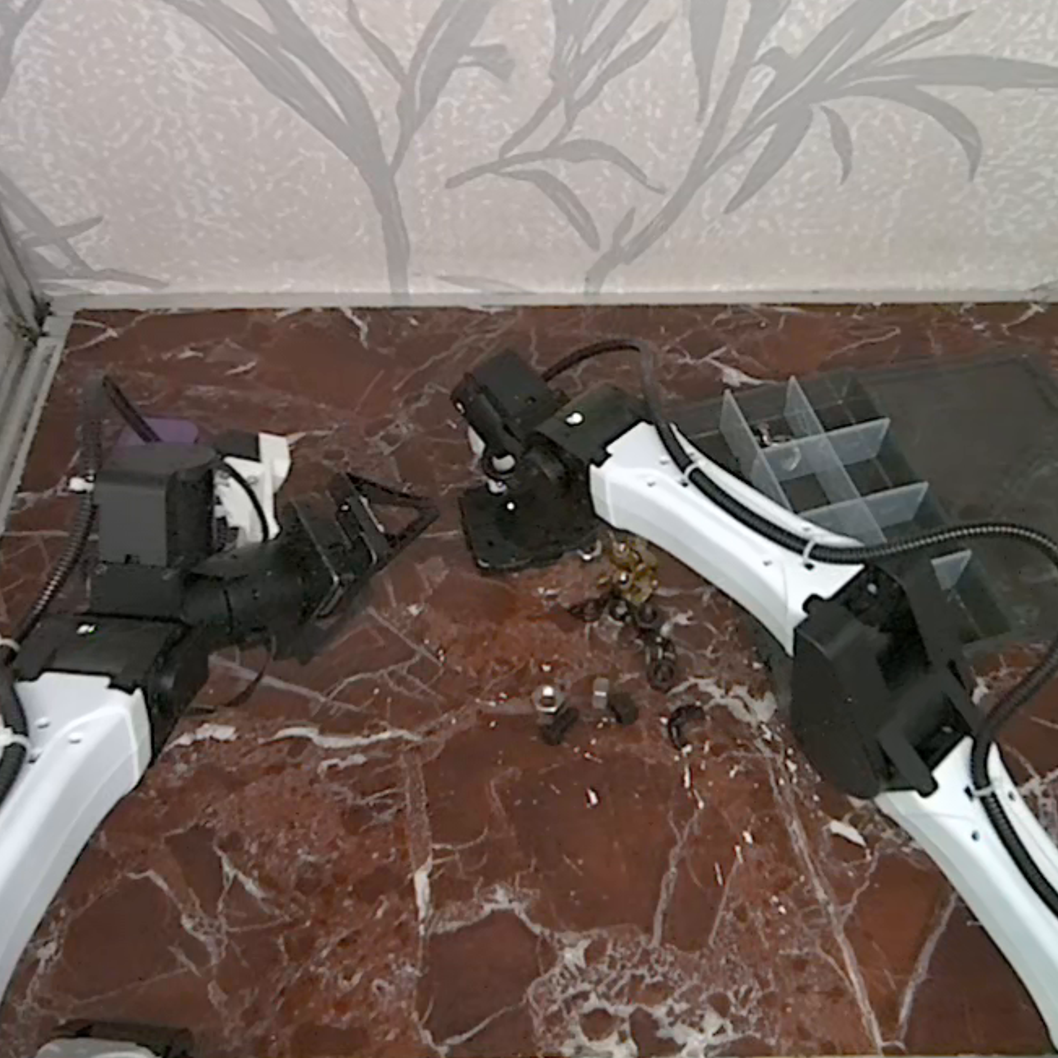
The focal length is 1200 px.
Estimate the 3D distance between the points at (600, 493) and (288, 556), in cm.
20.0
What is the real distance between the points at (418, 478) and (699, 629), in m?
0.29
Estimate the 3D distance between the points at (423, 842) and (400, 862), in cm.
2.1
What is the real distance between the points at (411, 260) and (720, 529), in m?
0.64
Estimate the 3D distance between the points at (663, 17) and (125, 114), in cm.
50.0
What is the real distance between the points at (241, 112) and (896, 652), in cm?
76.3
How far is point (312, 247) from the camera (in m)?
1.24
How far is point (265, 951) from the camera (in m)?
0.84
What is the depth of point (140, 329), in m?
1.22
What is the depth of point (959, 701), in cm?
68.3
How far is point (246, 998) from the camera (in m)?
0.82
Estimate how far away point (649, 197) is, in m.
1.19
